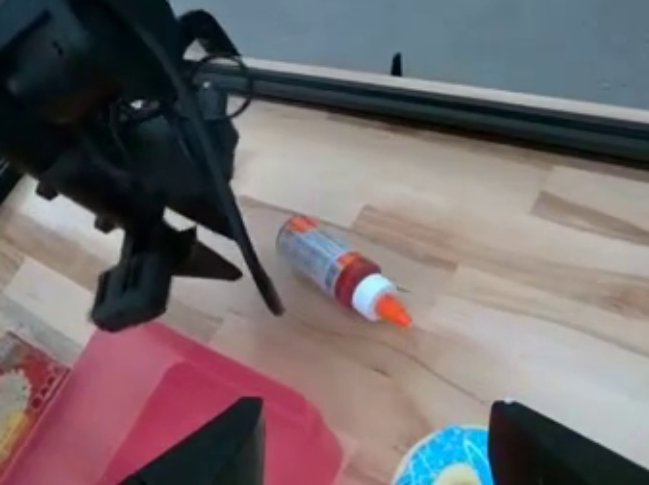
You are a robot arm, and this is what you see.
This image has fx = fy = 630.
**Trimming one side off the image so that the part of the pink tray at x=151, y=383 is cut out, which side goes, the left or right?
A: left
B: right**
A: left

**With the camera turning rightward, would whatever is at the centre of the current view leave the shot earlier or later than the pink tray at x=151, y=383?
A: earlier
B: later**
B: later

